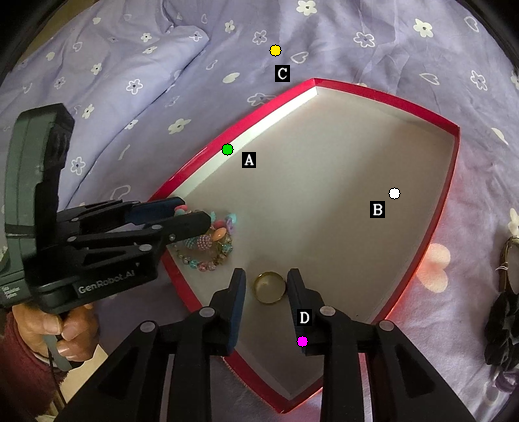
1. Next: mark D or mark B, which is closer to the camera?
That would be mark D.
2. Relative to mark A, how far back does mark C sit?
It's 9.4 cm farther away.
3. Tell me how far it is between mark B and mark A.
17.6 cm
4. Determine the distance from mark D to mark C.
Around 47.6 cm.
